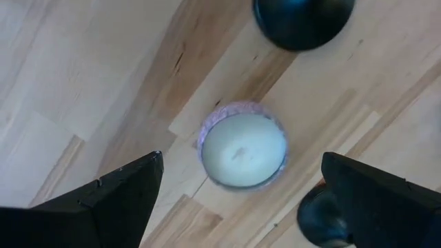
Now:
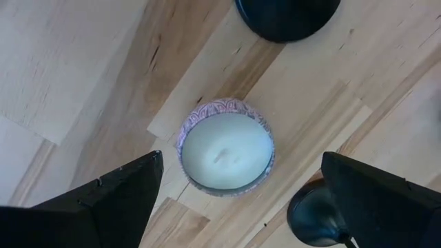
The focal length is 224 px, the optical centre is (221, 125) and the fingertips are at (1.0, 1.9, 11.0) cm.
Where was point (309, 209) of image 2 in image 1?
[318, 210]
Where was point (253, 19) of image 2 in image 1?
[270, 30]
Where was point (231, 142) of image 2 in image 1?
[248, 141]
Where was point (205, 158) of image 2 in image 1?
[223, 155]
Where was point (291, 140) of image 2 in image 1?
[304, 141]
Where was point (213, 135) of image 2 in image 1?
[232, 134]
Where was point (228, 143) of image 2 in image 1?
[245, 142]
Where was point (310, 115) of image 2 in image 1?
[321, 118]
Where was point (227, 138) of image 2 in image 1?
[244, 138]
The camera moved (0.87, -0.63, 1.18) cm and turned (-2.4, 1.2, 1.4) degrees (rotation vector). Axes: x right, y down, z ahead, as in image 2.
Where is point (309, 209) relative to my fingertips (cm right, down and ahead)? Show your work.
Match in image 1: (318, 210)
Lens distortion: small
Without the rotation = (318, 210) rotated by (2.4, -1.2, -1.4) degrees = (313, 196)
Shift in y = 196 − 209 = -13 px
Pixels from centre = 196 − 125 = 71 px
Depth = (focal length × move down − pixels from centre × move ahead) ÷ shift = (224 × (-0.63) − 71 × 1.18) ÷ (-13) = (-141.12 − 83.78) ÷ (-13) = -224.9 ÷ (-13) = 17.3 cm
Right of the camera = (x − centre x) × depth ÷ focal length = (309 − 221) × 17.3 ÷ 224 = 6.8 cm
Down from the camera = (y − centre y) × depth ÷ focal length = (209 − 125) × 17.3 ÷ 224 = 6.5 cm
From the fingertips = (right, down, depth) − fingertips = (6.8, 6.5, 17.3) − (1.0, 1.9, 11.0) = (5.8, 4.6, 6.3) cm
Between the fingers? no
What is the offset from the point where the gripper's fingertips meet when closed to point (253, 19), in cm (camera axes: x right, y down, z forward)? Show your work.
Match in image 1: (270, 30)
Lens distortion: small
Without the rotation = (270, 30) rotated by (2.4, -1.2, -1.4) degrees = (264, 18)
Shift in x = 264 − 253 = 11 px
Pixels from centre = 264 − 221 = 43 px
Depth = (focal length × move right − pixels from centre × move ahead) ÷ shift = (224 × 0.87 − 43 × 1.18) ÷ 11 = (194.88 − 50.74) ÷ 11 = 144.14 ÷ 11 = 13.1 cm
Right of the camera = (x − centre x) × depth ÷ focal length = (253 − 221) × 13.1 ÷ 224 = 1.9 cm
Down from the camera = (y − centre y) × depth ÷ focal length = (19 − 125) × 13.1 ÷ 224 = -6.2 cm
From the fingertips = (right, down, depth) − fingertips = (1.9, -6.2, 13.1) − (1.0, 1.9, 11.0) = (0.9, -8.1, 2.1) cm
Between the fingers? no
